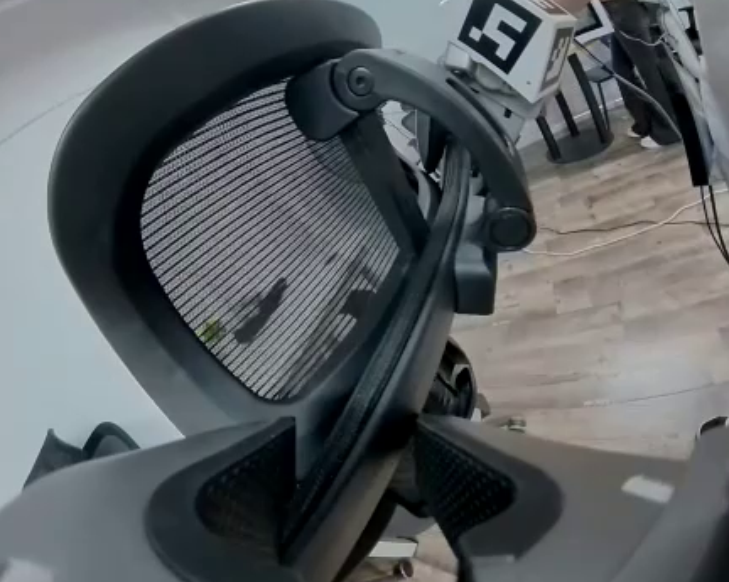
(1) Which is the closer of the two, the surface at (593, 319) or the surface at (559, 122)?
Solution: surface at (593, 319)
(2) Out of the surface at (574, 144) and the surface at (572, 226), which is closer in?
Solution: surface at (572, 226)
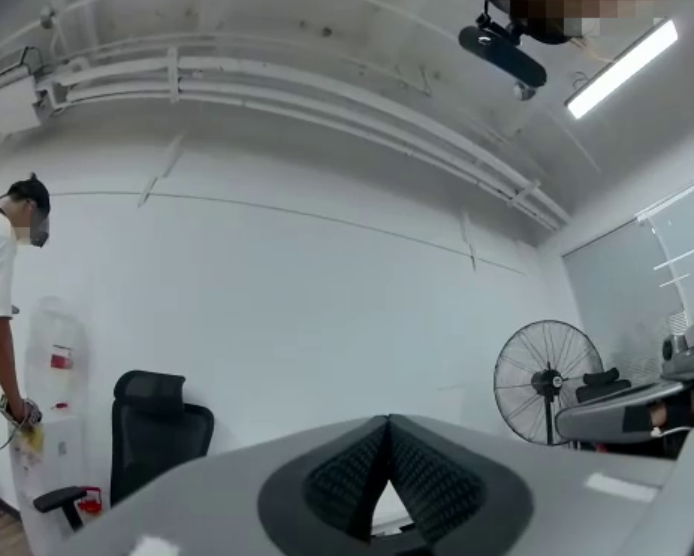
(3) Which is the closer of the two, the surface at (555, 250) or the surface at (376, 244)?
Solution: surface at (376, 244)
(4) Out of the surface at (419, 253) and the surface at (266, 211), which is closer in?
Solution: surface at (266, 211)
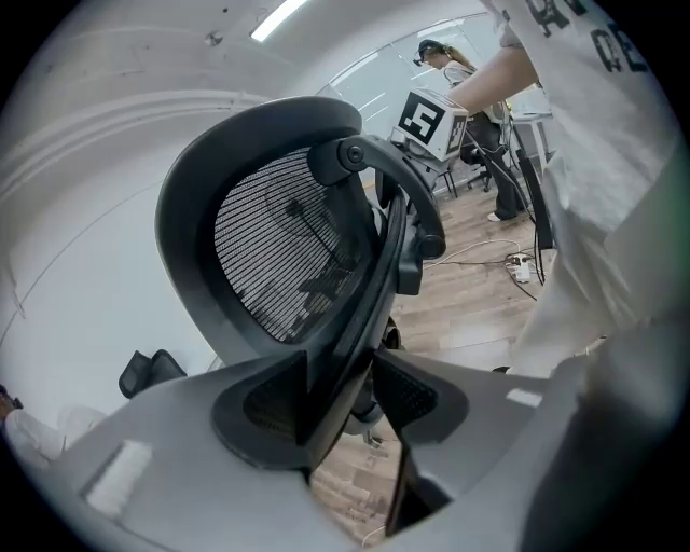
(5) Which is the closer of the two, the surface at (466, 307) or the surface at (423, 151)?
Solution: surface at (423, 151)
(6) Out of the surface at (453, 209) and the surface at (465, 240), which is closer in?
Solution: surface at (465, 240)
